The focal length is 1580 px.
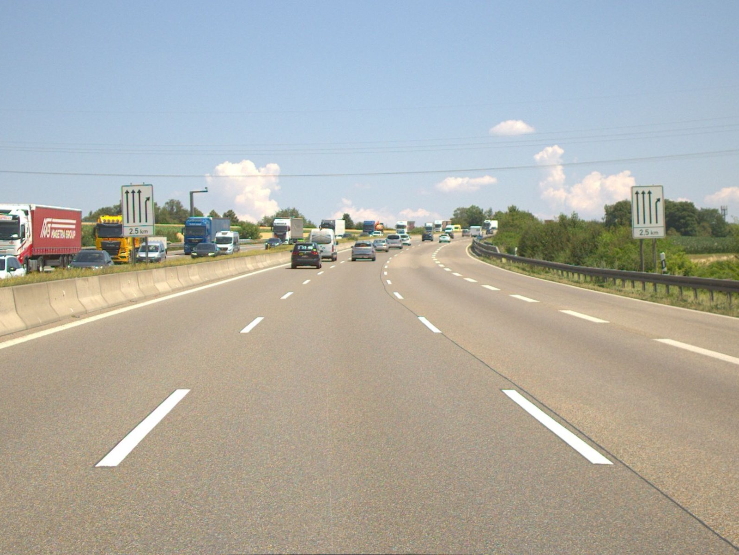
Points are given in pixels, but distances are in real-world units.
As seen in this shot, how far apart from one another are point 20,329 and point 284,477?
58.4 feet

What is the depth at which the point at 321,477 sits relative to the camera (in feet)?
35.7

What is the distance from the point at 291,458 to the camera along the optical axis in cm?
1178

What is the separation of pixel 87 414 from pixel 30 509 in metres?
5.40

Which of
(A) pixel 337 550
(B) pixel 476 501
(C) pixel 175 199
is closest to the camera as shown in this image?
(A) pixel 337 550

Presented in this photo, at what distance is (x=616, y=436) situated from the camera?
13364 millimetres

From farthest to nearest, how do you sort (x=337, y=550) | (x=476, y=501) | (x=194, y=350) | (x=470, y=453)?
(x=194, y=350) → (x=470, y=453) → (x=476, y=501) → (x=337, y=550)

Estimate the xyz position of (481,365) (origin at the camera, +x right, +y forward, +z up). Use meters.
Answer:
(1.48, 21.07, -1.16)

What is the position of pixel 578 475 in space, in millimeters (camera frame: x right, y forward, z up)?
(1451, 11039, -1366)

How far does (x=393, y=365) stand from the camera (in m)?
21.0

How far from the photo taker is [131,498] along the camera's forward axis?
9.89m

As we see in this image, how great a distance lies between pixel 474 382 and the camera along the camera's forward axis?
60.8 ft

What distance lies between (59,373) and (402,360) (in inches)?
198

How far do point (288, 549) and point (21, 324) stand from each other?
20.6 metres

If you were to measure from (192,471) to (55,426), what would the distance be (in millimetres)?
3039

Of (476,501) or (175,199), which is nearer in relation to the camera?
(476,501)

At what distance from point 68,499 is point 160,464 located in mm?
1665

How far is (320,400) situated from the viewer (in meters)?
16.3

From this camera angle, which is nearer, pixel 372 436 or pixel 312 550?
pixel 312 550

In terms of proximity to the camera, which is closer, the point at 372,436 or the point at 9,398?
the point at 372,436

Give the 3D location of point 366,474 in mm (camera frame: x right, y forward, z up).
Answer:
(-24, 10921, -1351)

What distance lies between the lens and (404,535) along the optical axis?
339 inches

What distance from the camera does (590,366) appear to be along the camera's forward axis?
21346 millimetres
